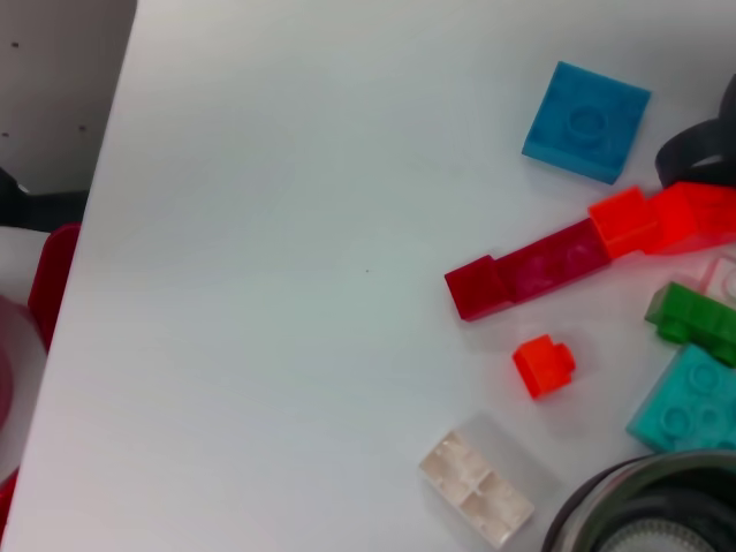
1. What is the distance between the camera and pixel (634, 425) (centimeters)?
20.5 centimeters
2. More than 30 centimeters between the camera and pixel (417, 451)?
No
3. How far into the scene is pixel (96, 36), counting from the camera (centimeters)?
65.5 centimeters
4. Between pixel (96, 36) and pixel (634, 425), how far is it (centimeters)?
61.7 centimeters
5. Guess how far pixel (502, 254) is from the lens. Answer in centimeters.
22.7 centimeters
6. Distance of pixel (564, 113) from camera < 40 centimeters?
Yes
